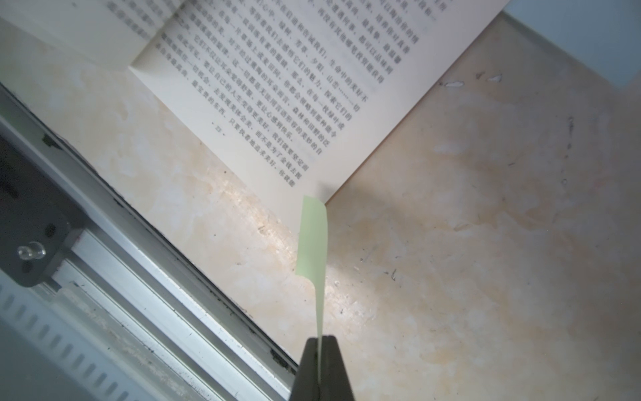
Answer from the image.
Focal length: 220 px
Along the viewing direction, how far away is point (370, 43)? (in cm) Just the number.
11.8
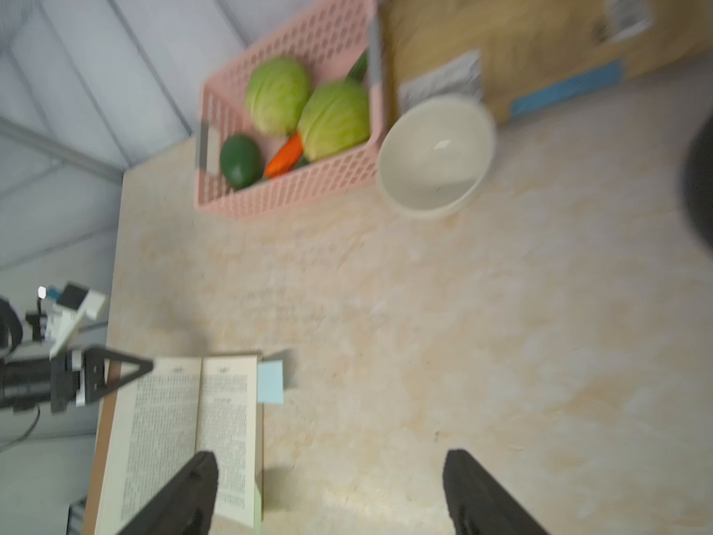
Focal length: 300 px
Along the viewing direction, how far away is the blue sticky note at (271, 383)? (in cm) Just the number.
41.9
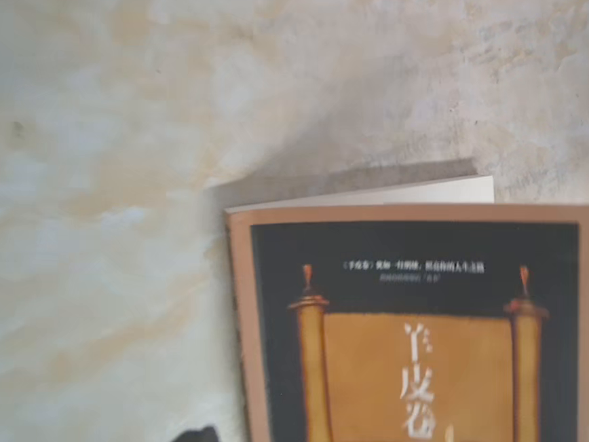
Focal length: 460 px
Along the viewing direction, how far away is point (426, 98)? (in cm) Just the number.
23.3
